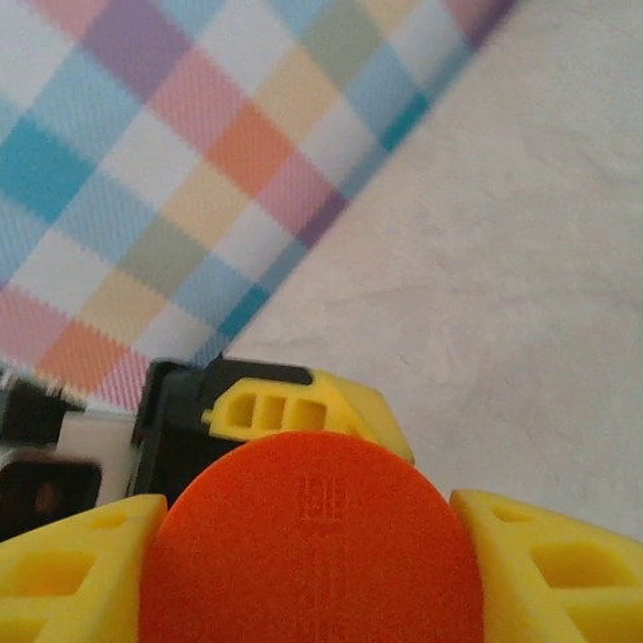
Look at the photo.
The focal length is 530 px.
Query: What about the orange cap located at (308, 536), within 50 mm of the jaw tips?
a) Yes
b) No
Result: a
